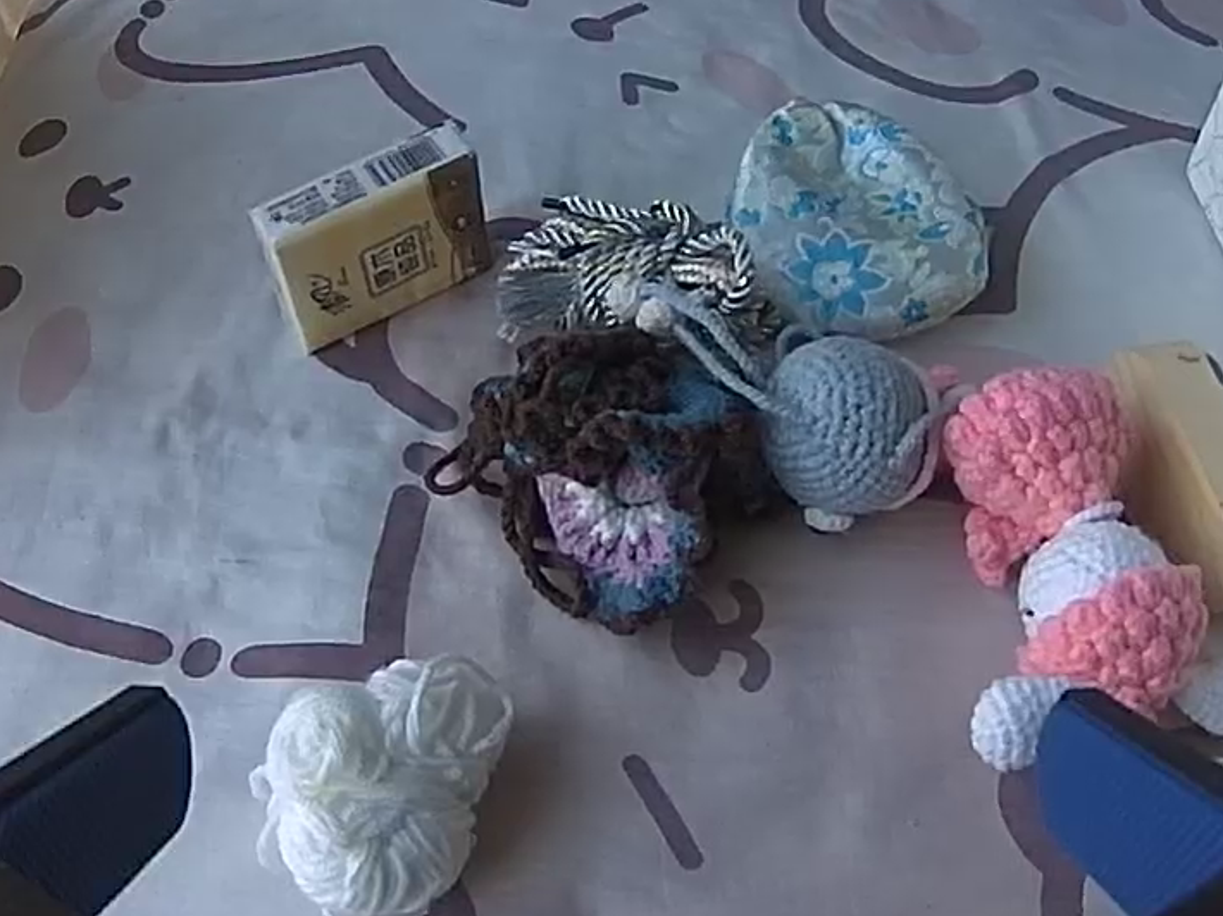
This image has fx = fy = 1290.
In reality, the blue floral pouch at column 851, row 212 is 93 mm wide.
Measured across, the tan tissue pack at column 372, row 236 comes to 74 mm.
Between the blue floral pouch at column 851, row 212 and the white yarn ball at column 372, row 772, the one that lies farther from the camera is the blue floral pouch.
